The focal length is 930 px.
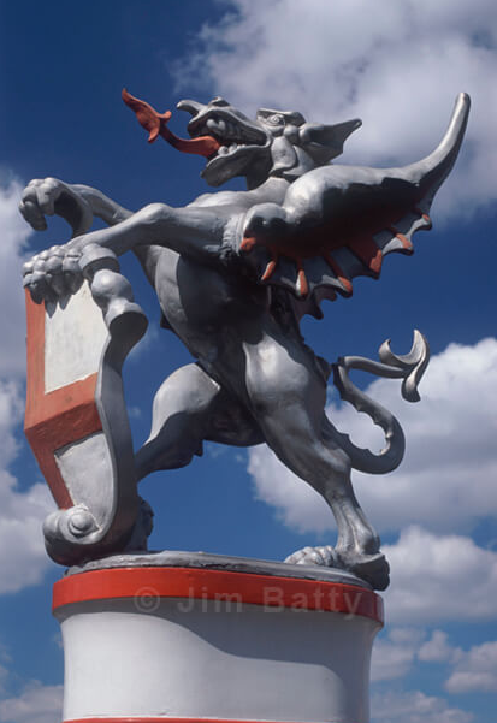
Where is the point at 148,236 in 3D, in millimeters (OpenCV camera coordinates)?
(-461, -577, 4310)

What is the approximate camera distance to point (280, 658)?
3971mm

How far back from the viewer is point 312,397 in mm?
4605

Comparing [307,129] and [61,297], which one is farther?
[307,129]

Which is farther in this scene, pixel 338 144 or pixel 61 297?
pixel 338 144

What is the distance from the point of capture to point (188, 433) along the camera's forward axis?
476 cm

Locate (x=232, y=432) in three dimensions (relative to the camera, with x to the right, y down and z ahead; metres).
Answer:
(-0.08, 0.38, 4.94)

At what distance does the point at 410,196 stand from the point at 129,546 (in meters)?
2.36

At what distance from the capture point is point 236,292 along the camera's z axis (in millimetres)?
4602

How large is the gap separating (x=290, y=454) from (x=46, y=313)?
4.44 ft

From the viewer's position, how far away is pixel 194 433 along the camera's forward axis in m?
4.79

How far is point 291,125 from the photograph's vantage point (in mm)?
5226

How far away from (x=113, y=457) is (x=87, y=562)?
52 centimetres

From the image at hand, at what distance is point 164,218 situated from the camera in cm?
432

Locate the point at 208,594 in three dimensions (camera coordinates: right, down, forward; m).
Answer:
(-0.16, 0.96, 3.86)

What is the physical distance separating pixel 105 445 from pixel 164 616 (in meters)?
0.77

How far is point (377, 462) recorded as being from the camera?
5.13 m

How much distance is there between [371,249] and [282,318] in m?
0.61

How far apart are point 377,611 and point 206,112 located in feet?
9.05

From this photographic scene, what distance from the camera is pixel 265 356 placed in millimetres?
4574

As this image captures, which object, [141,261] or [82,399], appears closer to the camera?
[82,399]
